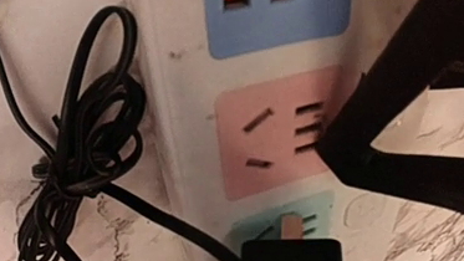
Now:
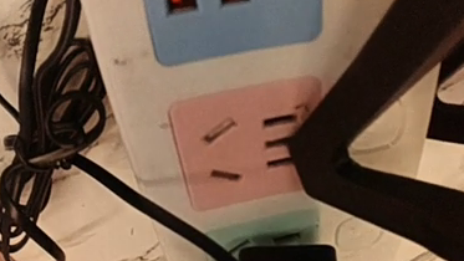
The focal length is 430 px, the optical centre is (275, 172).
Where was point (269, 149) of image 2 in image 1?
moved
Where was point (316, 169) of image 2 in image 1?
moved
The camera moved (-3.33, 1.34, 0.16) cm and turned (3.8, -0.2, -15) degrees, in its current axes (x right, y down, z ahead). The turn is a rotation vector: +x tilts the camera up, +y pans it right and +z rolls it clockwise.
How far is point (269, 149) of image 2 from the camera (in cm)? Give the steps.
In image 1: it moved, so can't triangulate
Estimated depth ≈ 10.0 cm
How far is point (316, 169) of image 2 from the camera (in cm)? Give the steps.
In image 1: it moved, so can't triangulate
Estimated depth ≈ 9.6 cm
